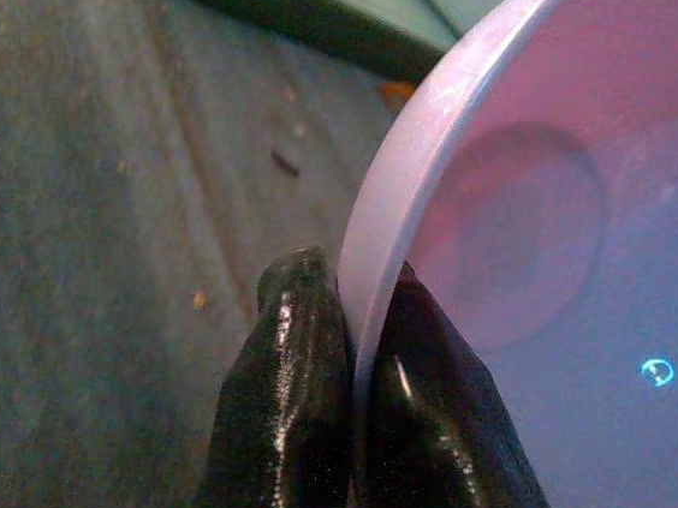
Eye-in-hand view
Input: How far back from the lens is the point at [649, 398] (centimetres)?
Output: 15.5 centimetres
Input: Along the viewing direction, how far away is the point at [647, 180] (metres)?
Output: 0.142 metres
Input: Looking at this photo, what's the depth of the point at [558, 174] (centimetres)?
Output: 13.7 centimetres
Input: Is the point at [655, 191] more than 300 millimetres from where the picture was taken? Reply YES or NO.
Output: NO
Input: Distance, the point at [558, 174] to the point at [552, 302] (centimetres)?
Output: 4.0 centimetres
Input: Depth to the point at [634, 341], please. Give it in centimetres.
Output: 15.6 centimetres
